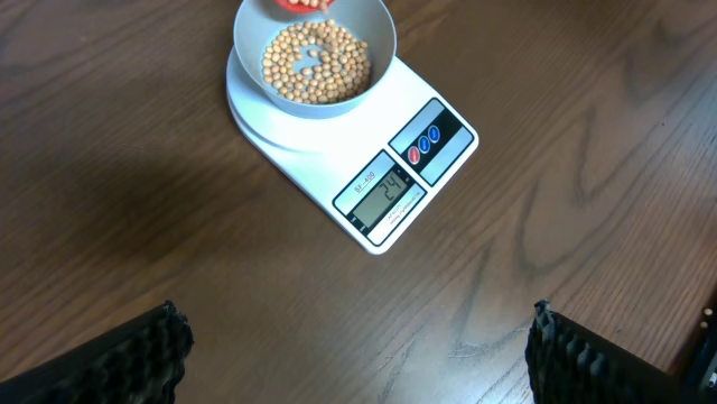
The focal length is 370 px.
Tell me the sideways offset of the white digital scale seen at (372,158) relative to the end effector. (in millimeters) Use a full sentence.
The TCP must translate sideways to align with the white digital scale seen at (372,158), by 11 millimeters right.
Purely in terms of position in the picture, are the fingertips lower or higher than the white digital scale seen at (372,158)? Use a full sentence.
The fingertips are lower in the picture.
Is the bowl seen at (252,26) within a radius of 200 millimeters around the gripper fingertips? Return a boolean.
false
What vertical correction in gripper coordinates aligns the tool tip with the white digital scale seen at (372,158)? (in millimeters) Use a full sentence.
The TCP, moving up or down in the tool frame to center on the white digital scale seen at (372,158), needs to go 34 millimeters down.
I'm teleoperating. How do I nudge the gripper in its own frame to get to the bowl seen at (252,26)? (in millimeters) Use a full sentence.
In the end effector's own frame, reaching the bowl seen at (252,26) takes a move of 84 millimeters left, 71 millimeters up and 242 millimeters forward.
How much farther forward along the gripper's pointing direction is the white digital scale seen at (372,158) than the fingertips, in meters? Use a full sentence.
The remaining forward travel before the fingers are even with the white digital scale seen at (372,158) is 0.231 meters.
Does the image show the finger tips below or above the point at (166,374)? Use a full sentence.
In the image, the finger tips are above the point at (166,374).
